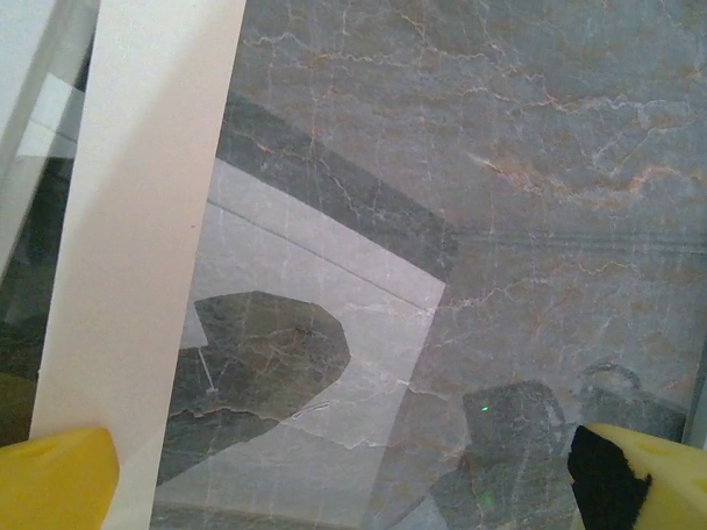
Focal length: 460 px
Operator: The white strip at (162,64) sits on which side of the fingers, left or right?
Robot: Relative to the gripper, the white strip at (162,64) is on the left.
Operator: For the gripper to line up with the white strip at (162,64), what vertical move in the tool frame is needed? No need to be exact.
Robot: Measured in the wrist cam image, the white strip at (162,64)'s vertical distance from the end effector's aim line is 7 centimetres up.
Operator: What forward distance along the approach axis separates the fingertips from the white strip at (162,64)? No need to be exact.
Robot: In the pointing direction, the distance still to close between the jaws and the white strip at (162,64) is 3 centimetres.
